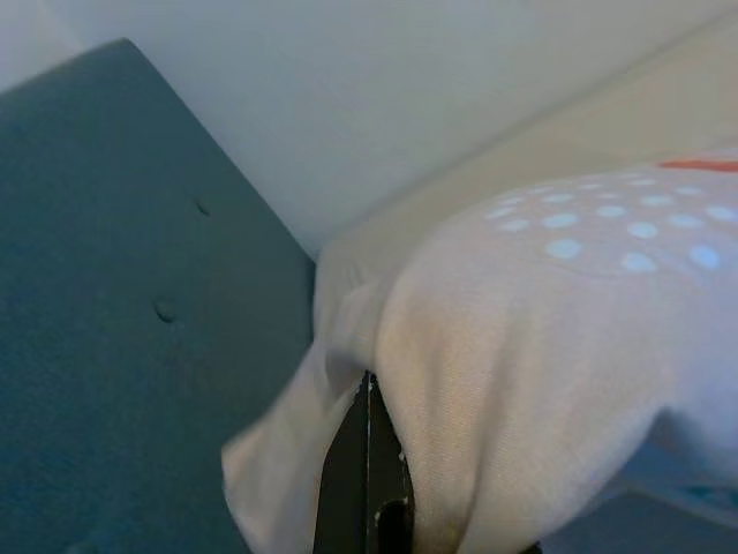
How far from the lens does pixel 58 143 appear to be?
1.365ft

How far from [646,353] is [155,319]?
40.1cm

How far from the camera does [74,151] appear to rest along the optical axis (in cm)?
42.9

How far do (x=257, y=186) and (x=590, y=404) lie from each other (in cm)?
79.8

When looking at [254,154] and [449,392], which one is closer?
[449,392]

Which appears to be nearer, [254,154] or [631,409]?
[631,409]

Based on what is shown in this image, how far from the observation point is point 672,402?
73 millimetres

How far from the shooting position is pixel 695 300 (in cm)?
8.9

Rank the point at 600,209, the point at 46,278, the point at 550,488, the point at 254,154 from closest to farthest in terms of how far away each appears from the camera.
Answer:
1. the point at 550,488
2. the point at 600,209
3. the point at 46,278
4. the point at 254,154

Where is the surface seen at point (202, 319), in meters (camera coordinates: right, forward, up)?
(-0.168, 0.470, -0.042)

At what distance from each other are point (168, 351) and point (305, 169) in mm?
488

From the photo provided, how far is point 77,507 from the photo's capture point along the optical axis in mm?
265

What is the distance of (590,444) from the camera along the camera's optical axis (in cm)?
7.0

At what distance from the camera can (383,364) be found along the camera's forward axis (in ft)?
0.290

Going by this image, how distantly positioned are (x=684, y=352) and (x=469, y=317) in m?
0.036

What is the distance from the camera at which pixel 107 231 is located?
0.410m

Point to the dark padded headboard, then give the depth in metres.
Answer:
[127, 301], 0.385 metres

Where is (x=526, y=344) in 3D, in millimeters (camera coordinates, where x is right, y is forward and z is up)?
(27, 81, -12)

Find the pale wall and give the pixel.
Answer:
[403, 94]
